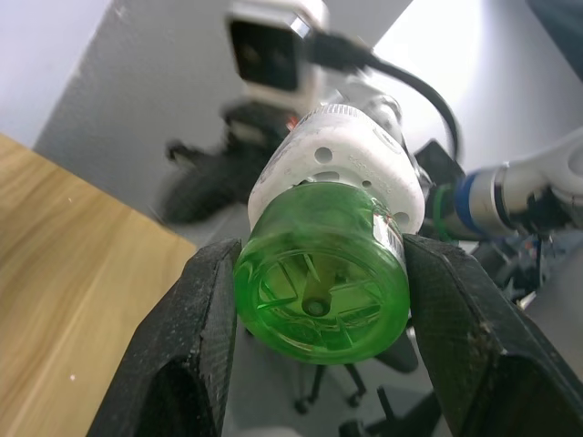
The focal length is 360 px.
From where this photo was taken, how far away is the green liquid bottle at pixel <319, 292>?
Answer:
9 centimetres
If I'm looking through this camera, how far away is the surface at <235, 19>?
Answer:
17 centimetres
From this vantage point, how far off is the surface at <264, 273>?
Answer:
9 centimetres
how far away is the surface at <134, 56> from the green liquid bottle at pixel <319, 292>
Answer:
62 centimetres
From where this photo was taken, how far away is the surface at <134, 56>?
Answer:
58 centimetres
